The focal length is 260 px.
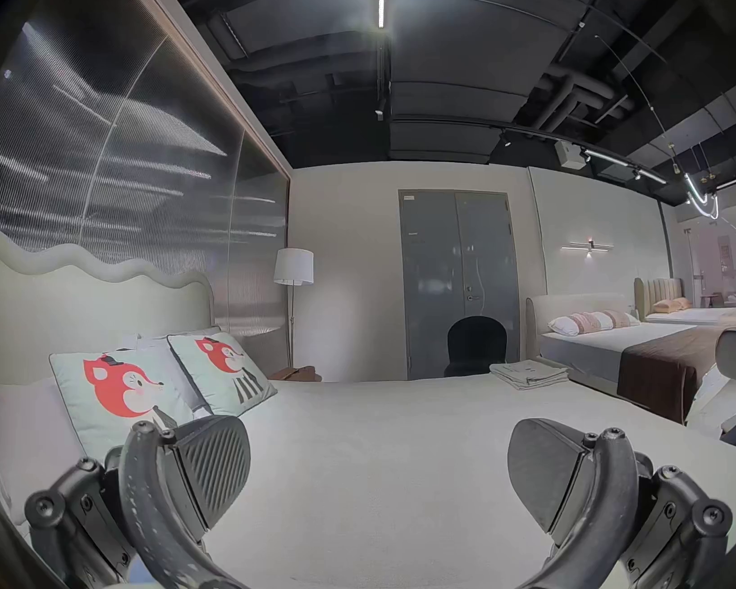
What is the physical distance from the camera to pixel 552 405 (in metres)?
0.72

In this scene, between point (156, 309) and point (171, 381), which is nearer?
point (171, 381)

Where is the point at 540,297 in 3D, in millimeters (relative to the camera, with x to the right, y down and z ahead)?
(2062, 29, 2614)

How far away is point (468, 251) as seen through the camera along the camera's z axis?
113.67 inches

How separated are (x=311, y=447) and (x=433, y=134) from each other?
3021mm

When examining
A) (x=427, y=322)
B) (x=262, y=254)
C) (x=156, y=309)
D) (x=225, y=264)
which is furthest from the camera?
(x=427, y=322)

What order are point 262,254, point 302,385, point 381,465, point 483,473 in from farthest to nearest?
point 262,254 → point 302,385 → point 381,465 → point 483,473

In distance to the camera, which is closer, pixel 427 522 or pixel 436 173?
pixel 427 522

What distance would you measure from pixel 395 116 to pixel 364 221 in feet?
4.15

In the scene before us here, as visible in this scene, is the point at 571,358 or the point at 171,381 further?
the point at 571,358

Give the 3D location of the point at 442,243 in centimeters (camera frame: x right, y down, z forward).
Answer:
(88.1, -60.8, 291.2)

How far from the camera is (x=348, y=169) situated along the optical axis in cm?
304.6

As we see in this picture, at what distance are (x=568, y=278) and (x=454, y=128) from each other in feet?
7.91

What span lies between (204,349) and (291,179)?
9.278 feet

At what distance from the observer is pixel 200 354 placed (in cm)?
85.9

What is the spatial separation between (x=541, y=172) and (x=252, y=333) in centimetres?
413.4

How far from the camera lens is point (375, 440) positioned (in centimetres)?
68.8

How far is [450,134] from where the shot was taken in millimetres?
2421

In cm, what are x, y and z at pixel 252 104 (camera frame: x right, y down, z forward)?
(-165.1, -264.2, 271.2)

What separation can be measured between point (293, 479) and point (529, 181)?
393.8 cm

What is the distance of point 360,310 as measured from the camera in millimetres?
2915

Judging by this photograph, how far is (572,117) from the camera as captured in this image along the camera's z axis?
2498 millimetres

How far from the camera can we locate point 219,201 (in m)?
1.64
